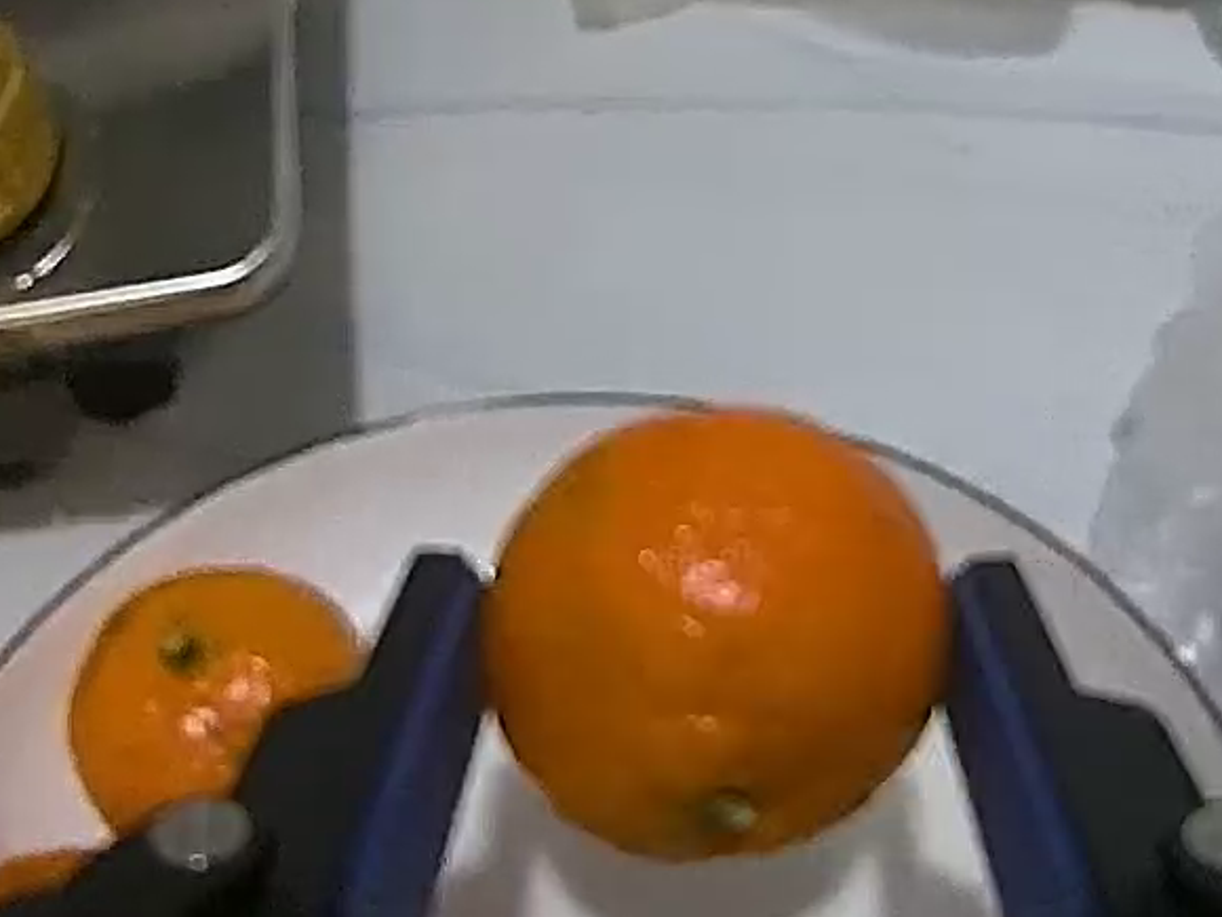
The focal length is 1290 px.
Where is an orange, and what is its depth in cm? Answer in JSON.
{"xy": [713, 631], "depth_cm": 10.1}
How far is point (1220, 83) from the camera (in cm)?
35.6
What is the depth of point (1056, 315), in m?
0.27
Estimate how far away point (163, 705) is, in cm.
14.1
